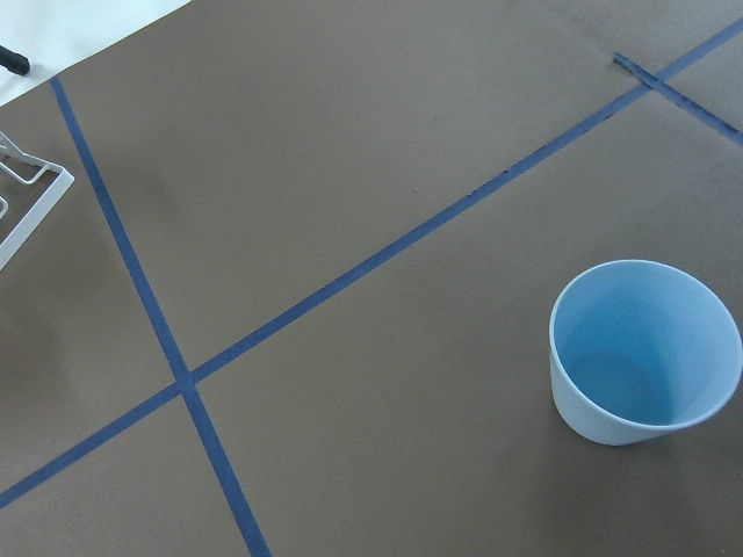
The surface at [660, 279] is 7 centimeters above the table.
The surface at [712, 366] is 6 centimeters above the table.
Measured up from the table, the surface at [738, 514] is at 0 centimeters.
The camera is 31 centimeters above the table.
